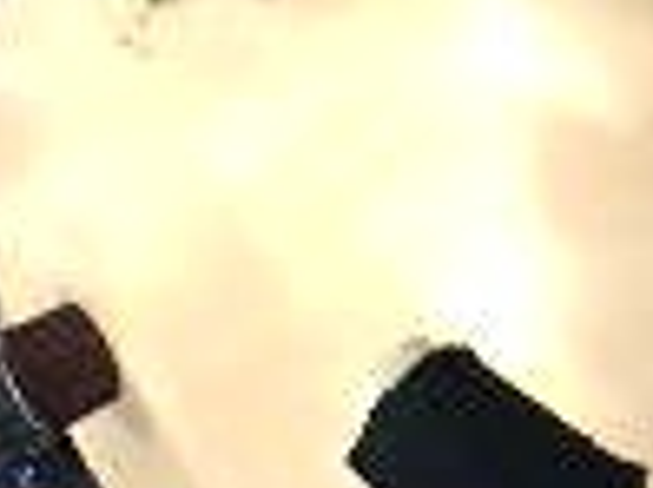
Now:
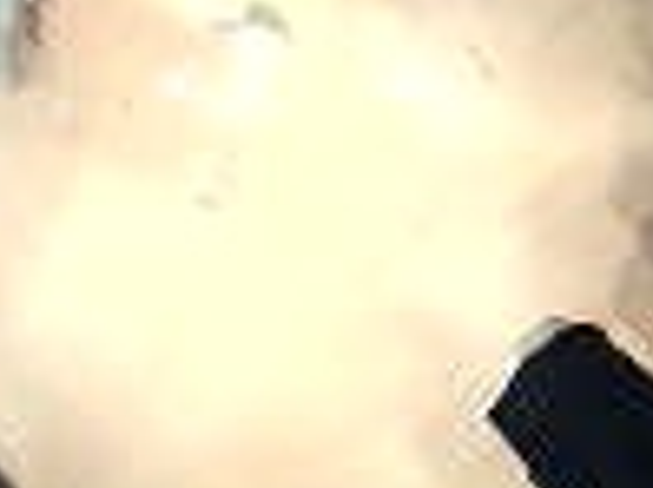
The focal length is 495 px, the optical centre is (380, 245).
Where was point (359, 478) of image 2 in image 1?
out of view
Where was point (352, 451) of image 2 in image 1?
out of view
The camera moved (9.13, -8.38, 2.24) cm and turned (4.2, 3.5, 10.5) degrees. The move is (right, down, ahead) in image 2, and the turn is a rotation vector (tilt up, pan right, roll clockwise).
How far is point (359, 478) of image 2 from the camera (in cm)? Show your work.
Match in image 1: out of view, so can't triangulate
Estimated depth: about 13.8 cm
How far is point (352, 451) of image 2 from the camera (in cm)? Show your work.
Match in image 1: out of view, so can't triangulate
Estimated depth: about 13.5 cm
